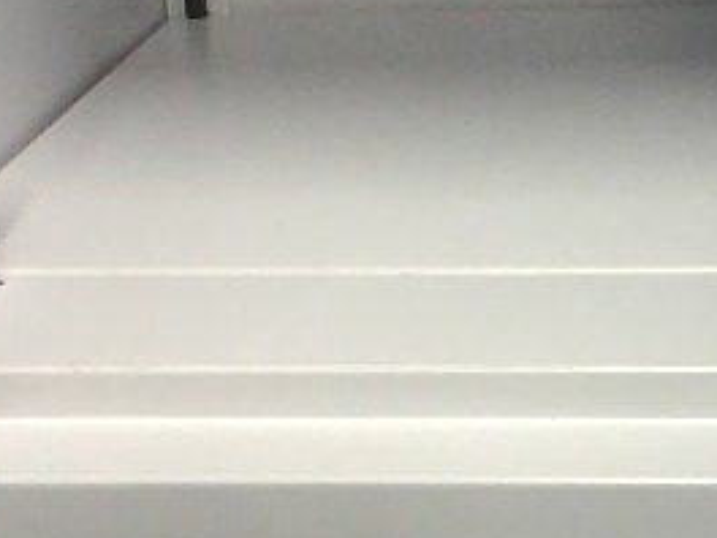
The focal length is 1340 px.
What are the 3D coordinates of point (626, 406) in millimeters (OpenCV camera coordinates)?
(51, 26, 254)

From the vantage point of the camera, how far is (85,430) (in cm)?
25.8

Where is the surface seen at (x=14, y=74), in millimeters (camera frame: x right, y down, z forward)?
(-108, -61, 427)

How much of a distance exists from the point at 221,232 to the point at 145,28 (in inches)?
11.18

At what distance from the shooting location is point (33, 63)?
0.449 meters

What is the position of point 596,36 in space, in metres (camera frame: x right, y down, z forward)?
(0.101, -0.099, 0.575)

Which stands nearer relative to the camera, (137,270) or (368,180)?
(137,270)

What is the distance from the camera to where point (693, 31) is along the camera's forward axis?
579mm

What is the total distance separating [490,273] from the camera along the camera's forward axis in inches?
12.29

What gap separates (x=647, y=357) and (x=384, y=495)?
62 mm

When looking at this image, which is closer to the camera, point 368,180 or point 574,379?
point 574,379

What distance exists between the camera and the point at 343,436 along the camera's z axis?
252mm

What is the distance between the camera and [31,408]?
0.863 feet

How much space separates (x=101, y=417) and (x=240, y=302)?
0.165 feet

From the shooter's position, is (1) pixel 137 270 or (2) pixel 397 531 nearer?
(2) pixel 397 531

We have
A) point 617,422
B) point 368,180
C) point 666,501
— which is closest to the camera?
point 666,501

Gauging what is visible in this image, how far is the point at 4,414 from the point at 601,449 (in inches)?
4.55

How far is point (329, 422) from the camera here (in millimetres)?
257

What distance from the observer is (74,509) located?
0.792ft

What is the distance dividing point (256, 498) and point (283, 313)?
0.063m

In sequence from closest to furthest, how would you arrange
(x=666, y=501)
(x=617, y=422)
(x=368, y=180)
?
(x=666, y=501), (x=617, y=422), (x=368, y=180)

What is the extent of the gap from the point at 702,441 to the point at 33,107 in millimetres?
280

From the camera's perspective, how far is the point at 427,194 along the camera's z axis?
0.375 meters
